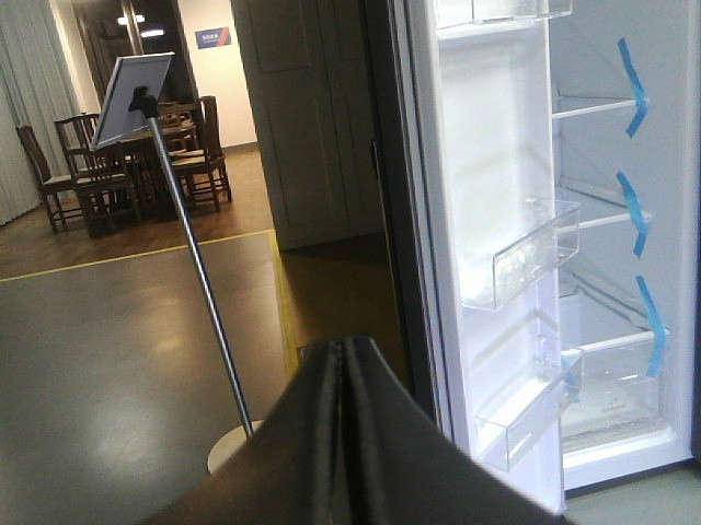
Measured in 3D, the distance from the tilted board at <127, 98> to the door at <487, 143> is 80 cm.
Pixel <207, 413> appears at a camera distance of 188 cm.
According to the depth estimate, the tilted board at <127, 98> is 122 cm from the camera.
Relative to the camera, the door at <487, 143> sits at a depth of 84 cm.
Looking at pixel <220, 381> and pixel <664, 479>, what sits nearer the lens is pixel <664, 479>.
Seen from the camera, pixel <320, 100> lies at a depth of 332 cm.
